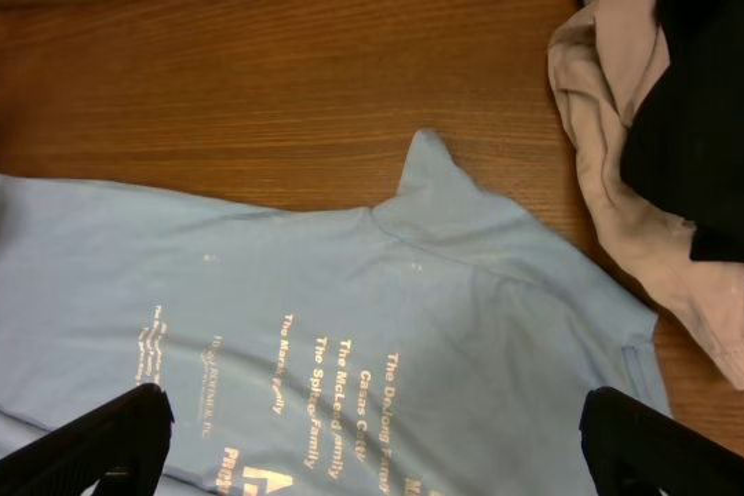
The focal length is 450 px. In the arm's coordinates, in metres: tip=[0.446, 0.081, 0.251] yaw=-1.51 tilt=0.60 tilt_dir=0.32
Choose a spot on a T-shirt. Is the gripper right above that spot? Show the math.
T-shirt: pixel (376, 345)
Going straight down, the gripper lands at: (432, 339)
Offset right in the image ≈ -0.044 m
Offset up in the image ≈ -0.005 m
Image right, in the arm's axes = (cos(yaw), sin(yaw)) = (cos(-1.51), sin(-1.51)) = (0.061, -0.998)
Image up, in the arm's axes = (-sin(yaw), cos(yaw)) = (0.998, 0.061)
Move = offset right · image right + offset up · image up = -0.044 · (0.061, -0.998) + (-0.005) · (0.998, 0.061) = (-0.008, 0.044) m
Goal = tip + move = (0.446, 0.081) + (-0.008, 0.044) = (0.438, 0.125) m
Distance to move = √((-0.008)² + 0.044²) = 0.045 m
Lined up (within 0.02 m)? 0.045 ≥ 0.02, so no
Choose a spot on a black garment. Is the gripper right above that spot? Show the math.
Black garment: pixel (719, 157)
Going straight down, the gripper lands at: (432, 339)
Offset right in the image ≈ 0.148 m
Offset up in the image ≈ 0.097 m
Image right, in the arm's axes = (cos(yaw), sin(yaw)) = (cos(-1.51), sin(-1.51)) = (0.061, -0.998)
Image up, in the arm's axes = (-sin(yaw), cos(yaw)) = (0.998, 0.061)
Move = offset right · image right + offset up · image up = 0.148 · (0.061, -0.998) + 0.097 · (0.998, 0.061) = (0.106, -0.142) m
Goal = tip + move = (0.446, 0.081) + (0.106, -0.142) = (0.552, -0.061) m
Distance to move = √(0.106² + (-0.142)²) = 0.177 m
Lined up (within 0.02 m)? 0.177 ≥ 0.02, so no
